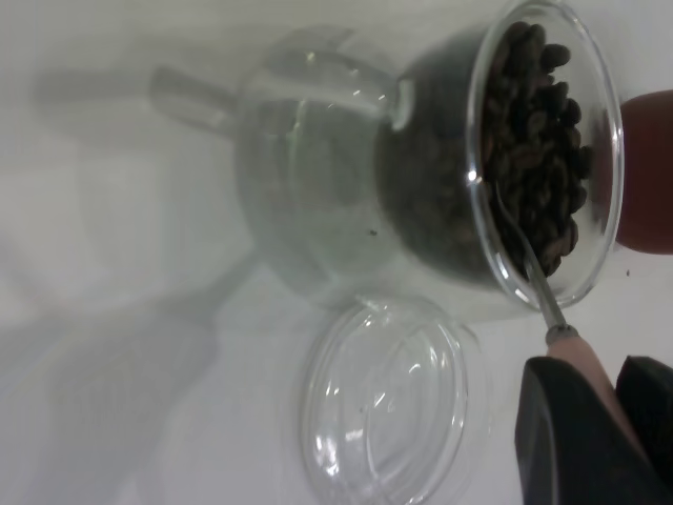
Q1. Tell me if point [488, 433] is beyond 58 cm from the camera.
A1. Nope

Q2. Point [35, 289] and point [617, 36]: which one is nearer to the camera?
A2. Point [35, 289]

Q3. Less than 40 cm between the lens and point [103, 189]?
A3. Yep

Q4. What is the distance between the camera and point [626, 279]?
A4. 41.1 cm

